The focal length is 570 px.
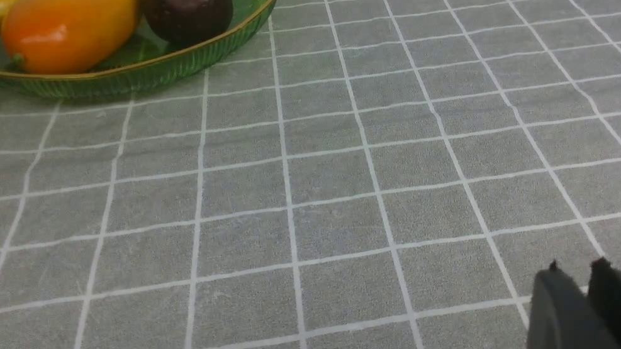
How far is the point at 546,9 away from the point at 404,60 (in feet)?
0.426

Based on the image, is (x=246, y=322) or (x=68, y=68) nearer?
(x=246, y=322)

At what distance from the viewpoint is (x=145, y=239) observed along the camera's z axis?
298mm

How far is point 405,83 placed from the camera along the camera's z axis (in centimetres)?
37.8

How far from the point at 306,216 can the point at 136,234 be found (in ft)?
0.287

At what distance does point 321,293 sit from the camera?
0.261m

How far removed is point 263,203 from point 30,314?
11.8 centimetres

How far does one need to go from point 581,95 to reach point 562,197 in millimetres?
95

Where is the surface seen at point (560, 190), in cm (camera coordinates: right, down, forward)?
(13.2, 0.8, 29.3)

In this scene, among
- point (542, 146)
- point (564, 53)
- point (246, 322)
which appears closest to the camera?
point (246, 322)

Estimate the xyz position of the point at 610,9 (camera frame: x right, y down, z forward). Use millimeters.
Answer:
(229, -126, 423)

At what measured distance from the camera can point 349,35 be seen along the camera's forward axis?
1.415ft

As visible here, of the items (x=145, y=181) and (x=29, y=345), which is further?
(x=145, y=181)

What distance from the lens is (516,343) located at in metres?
0.232

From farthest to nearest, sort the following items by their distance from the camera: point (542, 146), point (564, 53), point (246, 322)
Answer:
point (564, 53), point (542, 146), point (246, 322)

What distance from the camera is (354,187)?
31.0 cm

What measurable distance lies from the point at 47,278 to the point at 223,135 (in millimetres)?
125

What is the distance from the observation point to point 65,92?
0.380 m

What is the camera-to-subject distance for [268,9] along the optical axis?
1.376ft

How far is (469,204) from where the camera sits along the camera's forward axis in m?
0.292

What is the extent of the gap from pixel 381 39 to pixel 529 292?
23.6 centimetres

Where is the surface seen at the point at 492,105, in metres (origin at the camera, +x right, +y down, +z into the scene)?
(0.114, -0.044, 0.351)
